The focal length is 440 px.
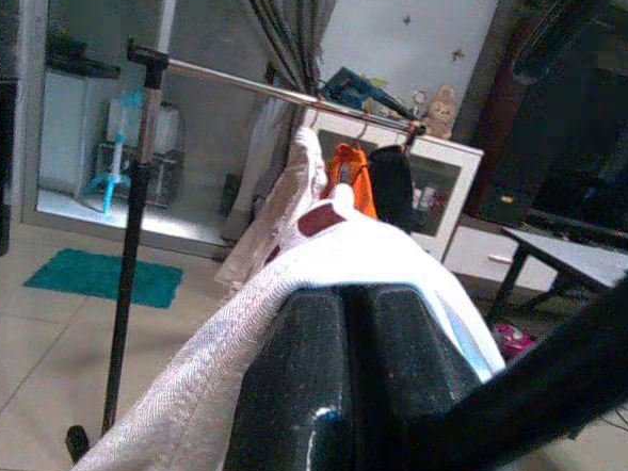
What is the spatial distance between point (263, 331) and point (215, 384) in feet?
0.05

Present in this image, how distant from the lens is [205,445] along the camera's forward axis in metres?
0.09

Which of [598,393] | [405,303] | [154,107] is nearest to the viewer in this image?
[598,393]

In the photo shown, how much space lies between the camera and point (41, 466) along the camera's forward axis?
910mm

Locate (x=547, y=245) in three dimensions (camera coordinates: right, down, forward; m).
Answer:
(0.591, 0.026, 1.081)

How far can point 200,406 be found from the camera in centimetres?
8.2

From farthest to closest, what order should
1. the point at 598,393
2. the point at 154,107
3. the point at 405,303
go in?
the point at 154,107 > the point at 405,303 > the point at 598,393

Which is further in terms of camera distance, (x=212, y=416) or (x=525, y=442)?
(x=212, y=416)

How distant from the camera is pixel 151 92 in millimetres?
678

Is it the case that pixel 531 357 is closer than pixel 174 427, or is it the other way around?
pixel 531 357

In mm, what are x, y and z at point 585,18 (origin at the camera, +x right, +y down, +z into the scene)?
(88, -70, 138)

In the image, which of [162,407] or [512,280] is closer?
[162,407]

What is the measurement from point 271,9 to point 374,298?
162.0cm

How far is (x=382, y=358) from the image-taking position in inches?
2.49

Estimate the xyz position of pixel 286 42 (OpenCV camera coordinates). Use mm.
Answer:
(-101, -711, 1575)

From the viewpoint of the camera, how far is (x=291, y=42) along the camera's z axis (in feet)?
5.13

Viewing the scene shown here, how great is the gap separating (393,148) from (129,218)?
0.62 m

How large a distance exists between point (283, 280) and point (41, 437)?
1168mm

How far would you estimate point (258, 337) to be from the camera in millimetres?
79

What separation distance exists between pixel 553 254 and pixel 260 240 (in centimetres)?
69.4

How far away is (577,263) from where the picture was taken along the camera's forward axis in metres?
0.98

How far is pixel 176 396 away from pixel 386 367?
46mm

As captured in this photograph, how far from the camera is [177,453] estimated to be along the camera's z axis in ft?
0.28
